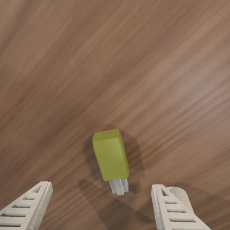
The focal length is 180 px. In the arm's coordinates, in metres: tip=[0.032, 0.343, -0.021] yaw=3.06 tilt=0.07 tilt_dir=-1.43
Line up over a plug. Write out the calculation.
Plug: at (112, 159)
Where the gripper would land: (104, 169)
Gap right in the image ≈ 0.006 m
Gap up in the image ≈ 0.020 m
Image right, in the arm's axes = (cos(yaw), sin(yaw)) = (cos(3.06), sin(3.06)) = (-0.997, 0.082)
Image up, in the arm's axes = (-sin(yaw), cos(yaw)) = (-0.082, -0.997)
Move = gap right · image right + gap up · image up = 0.006 · (-0.997, 0.082) + 0.020 · (-0.082, -0.997) = (-0.008, -0.019) m
Goal = tip + move = (0.032, 0.343) + (-0.008, -0.019) = (0.024, 0.324) m
Distance to move = √((-0.008)² + (-0.019)²) = 0.021 m
Already lined up (within 0.02 m)? 0.021 ≥ 0.02, so no
